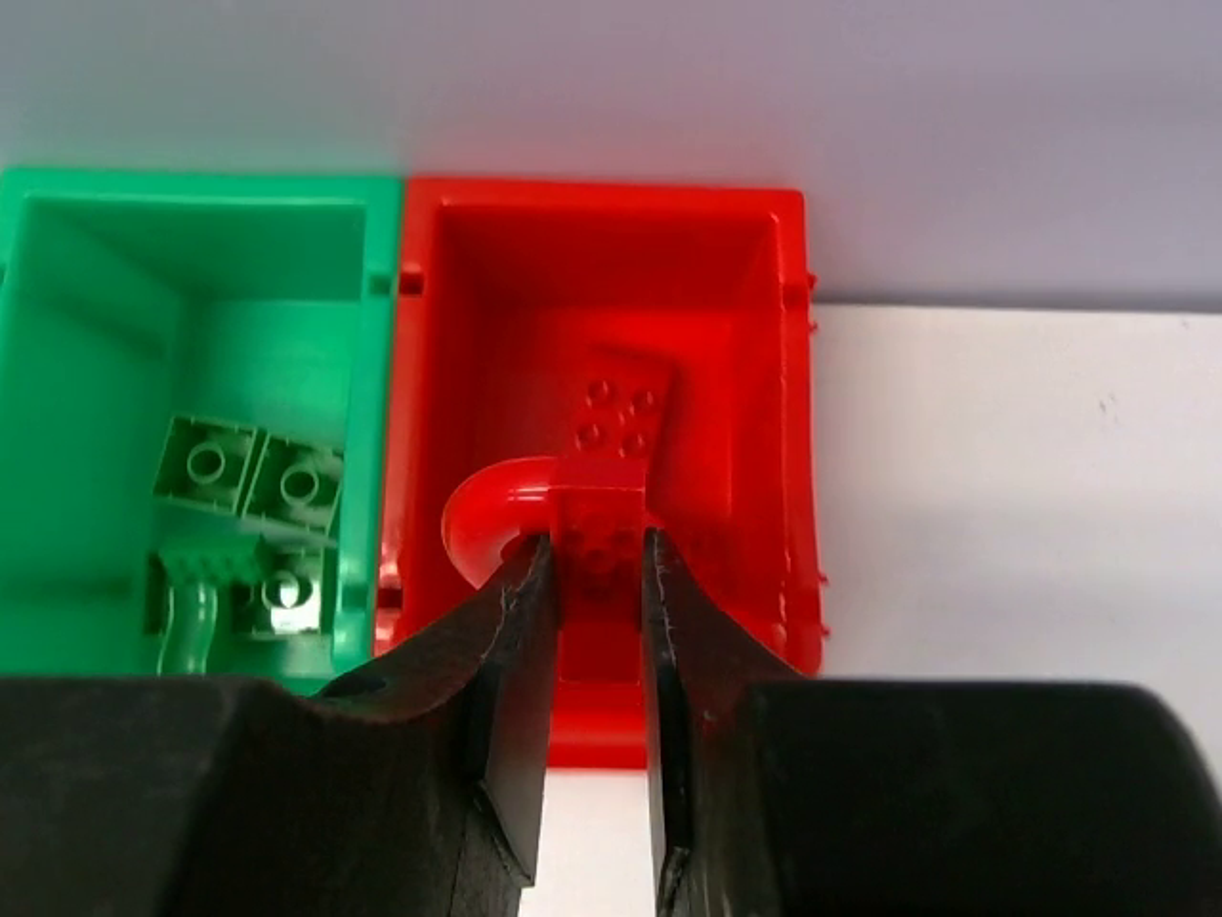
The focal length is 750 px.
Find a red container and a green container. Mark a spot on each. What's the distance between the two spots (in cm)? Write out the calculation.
Red container: at (608, 335), depth ≈ 29.1 cm
Green container: at (226, 300), depth ≈ 29.3 cm
Offset in the image plane ≈ 15.1 cm
Depth offset = 29.3 − 29.1 = 0.2 cm
Total distance = √(offset in the image plane² + depth offset²) = √(15.1² + 0.2²) = 15.1 cm
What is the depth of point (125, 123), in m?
0.202
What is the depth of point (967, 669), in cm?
27.7
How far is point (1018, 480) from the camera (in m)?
0.290
